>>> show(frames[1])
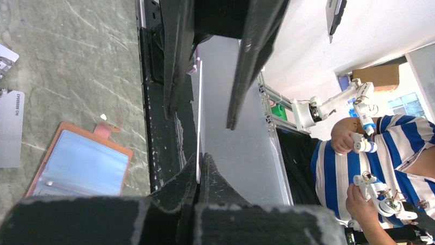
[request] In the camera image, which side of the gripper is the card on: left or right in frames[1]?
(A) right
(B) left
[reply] B
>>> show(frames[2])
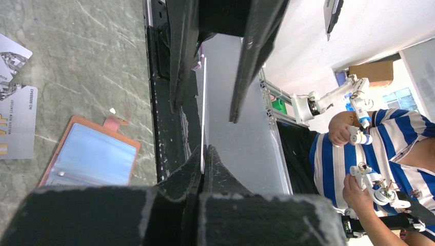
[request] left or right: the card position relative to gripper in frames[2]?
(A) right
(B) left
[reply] B
